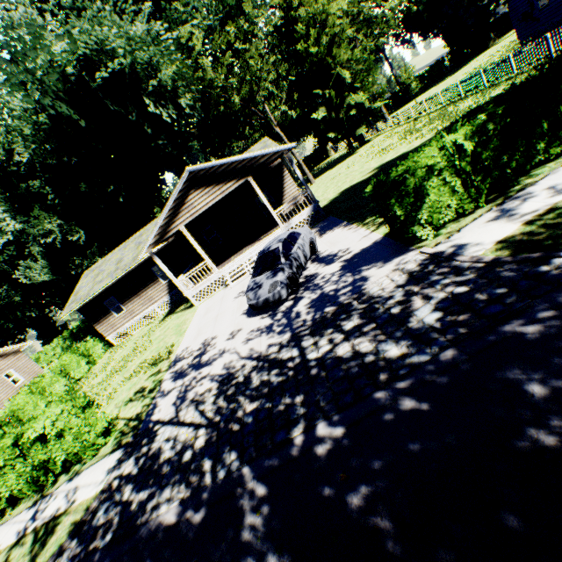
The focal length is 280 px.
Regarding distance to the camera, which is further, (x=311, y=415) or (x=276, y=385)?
(x=276, y=385)

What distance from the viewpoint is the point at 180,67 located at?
1024 inches

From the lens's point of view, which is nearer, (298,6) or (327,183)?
(327,183)

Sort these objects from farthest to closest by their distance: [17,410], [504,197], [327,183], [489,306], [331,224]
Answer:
[327,183] > [17,410] > [331,224] > [504,197] > [489,306]

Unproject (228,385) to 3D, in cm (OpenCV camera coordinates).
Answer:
(-145, 288, 779)

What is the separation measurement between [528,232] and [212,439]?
786 centimetres

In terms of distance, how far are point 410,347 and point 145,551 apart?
19.2 ft

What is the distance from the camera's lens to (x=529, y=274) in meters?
4.83

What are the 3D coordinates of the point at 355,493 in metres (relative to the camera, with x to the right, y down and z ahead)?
(0.97, 2.77, 3.66)

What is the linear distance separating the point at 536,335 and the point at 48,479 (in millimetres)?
14458

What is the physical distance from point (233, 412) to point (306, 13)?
39503 mm

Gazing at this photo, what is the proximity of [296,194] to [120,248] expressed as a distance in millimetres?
16987

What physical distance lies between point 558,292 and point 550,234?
1625mm

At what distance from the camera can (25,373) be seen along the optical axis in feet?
90.8

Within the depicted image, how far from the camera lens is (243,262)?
17062 mm

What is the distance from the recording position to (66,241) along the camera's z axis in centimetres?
3228

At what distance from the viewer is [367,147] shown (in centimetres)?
3453

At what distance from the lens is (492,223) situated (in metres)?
6.54

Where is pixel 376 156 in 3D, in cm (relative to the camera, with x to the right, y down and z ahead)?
(838, -1092, 2470)

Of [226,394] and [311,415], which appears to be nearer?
[311,415]

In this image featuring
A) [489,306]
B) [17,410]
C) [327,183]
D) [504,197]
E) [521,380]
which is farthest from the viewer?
[327,183]

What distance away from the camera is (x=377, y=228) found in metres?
10.8

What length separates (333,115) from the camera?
34.8 m
